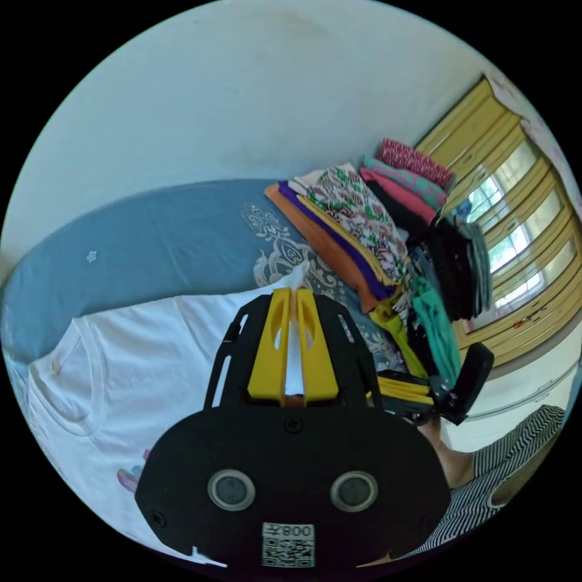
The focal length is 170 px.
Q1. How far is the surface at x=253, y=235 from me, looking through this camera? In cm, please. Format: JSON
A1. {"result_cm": 32.4}

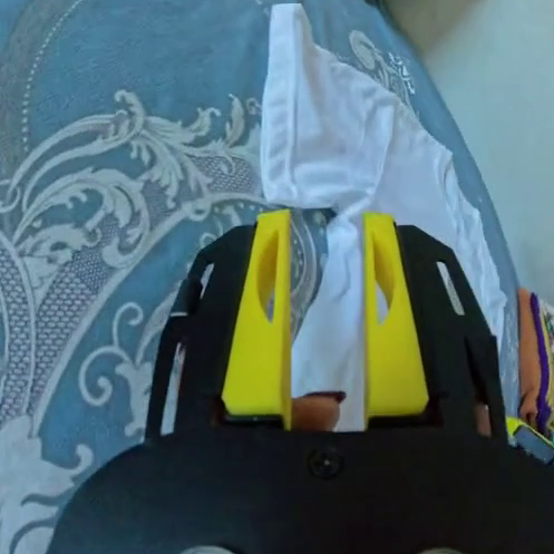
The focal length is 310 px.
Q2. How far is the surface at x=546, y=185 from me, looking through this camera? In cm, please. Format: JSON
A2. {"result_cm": 57.9}

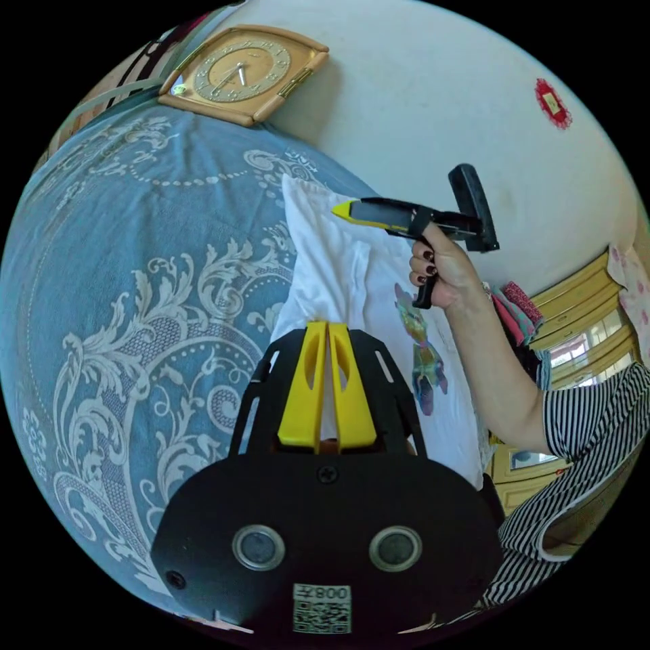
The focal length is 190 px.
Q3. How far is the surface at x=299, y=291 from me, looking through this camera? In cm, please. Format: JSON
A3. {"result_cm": 18.4}

